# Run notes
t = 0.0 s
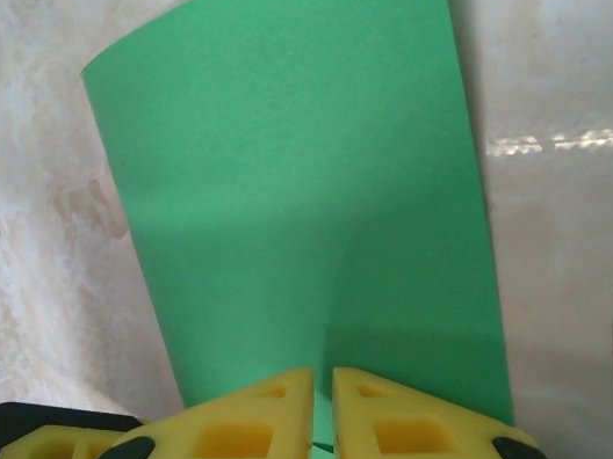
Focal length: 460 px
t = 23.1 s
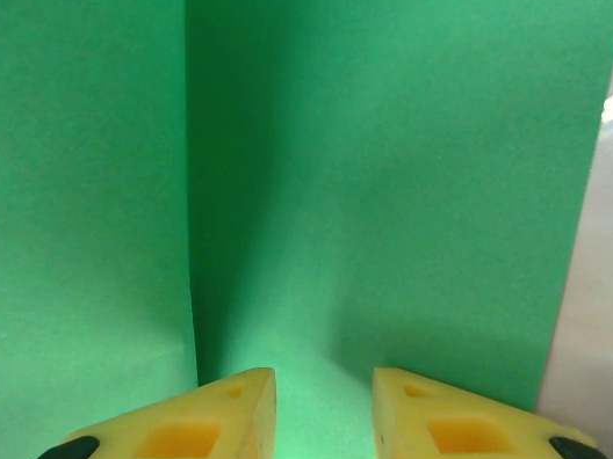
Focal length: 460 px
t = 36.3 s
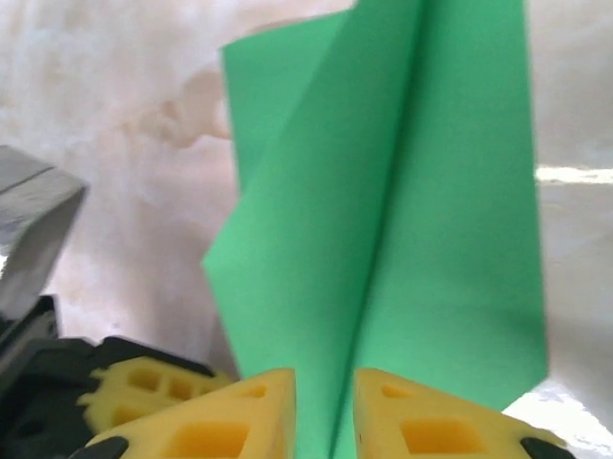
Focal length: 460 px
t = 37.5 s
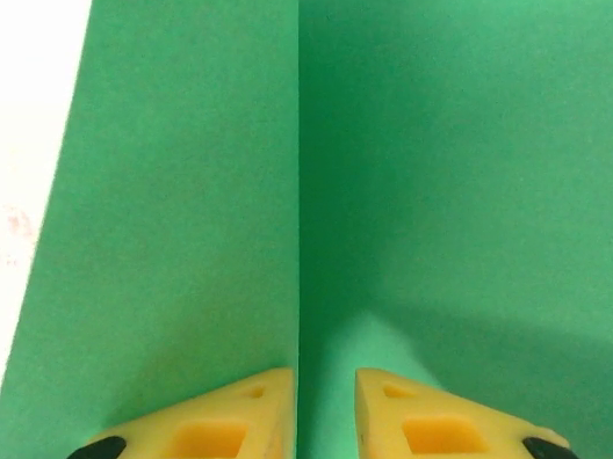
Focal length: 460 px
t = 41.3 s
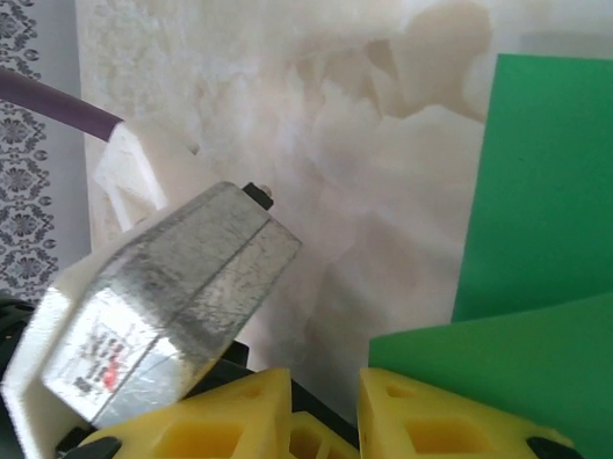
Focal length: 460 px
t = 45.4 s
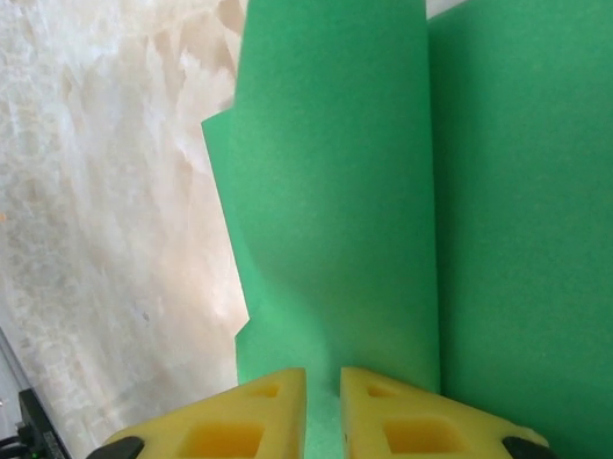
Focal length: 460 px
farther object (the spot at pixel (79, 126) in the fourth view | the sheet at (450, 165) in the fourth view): The sheet at (450, 165) in the fourth view
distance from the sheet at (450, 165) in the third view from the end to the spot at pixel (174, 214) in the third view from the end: 53mm
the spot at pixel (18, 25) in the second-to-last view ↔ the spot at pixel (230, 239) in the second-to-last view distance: 572mm
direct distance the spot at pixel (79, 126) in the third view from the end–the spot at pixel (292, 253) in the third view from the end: 44mm
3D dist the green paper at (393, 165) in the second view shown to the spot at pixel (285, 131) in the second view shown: 26mm
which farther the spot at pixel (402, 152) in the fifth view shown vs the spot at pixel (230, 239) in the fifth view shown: The spot at pixel (402, 152) in the fifth view shown
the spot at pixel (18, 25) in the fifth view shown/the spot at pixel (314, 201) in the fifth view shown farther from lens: The spot at pixel (18, 25) in the fifth view shown
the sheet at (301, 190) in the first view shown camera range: 89mm
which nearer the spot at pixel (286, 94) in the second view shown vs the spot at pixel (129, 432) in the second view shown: The spot at pixel (129, 432) in the second view shown
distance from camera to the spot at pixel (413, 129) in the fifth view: 114mm
